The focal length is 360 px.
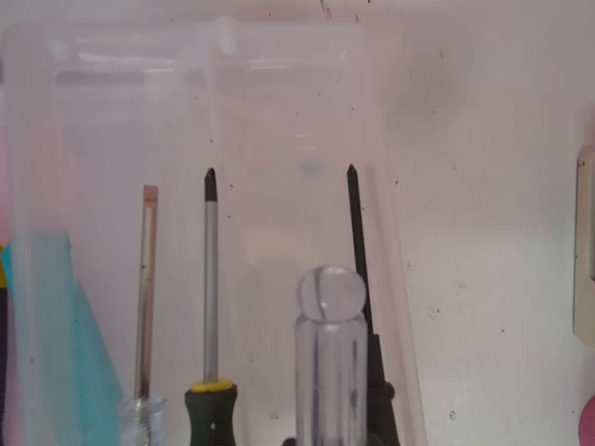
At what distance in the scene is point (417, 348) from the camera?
0.830 ft

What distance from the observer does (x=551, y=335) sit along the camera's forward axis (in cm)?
26.3

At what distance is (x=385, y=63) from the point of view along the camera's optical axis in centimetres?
29.2

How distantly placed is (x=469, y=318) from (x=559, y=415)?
0.340 ft

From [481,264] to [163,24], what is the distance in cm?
29.4

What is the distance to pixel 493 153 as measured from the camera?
287mm

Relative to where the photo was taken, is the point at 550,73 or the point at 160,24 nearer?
the point at 160,24

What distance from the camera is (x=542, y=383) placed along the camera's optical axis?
10.05 inches

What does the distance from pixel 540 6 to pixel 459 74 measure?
0.107m

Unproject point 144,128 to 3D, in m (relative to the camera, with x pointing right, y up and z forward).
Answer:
(-0.106, 0.061, 0.265)

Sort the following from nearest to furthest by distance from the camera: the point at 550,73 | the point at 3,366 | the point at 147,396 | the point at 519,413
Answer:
the point at 147,396 → the point at 3,366 → the point at 519,413 → the point at 550,73

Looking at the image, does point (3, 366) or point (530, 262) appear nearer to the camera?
point (3, 366)

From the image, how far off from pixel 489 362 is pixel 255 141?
23.8 centimetres

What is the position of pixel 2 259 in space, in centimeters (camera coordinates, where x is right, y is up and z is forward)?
(-12.6, -1.6, 16.3)

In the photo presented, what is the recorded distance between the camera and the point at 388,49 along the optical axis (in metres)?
0.295

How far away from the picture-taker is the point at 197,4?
0.941 feet

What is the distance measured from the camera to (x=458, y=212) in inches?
10.81

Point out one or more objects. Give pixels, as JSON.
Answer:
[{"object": "clear-handled screwdriver", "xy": [331, 366]}]
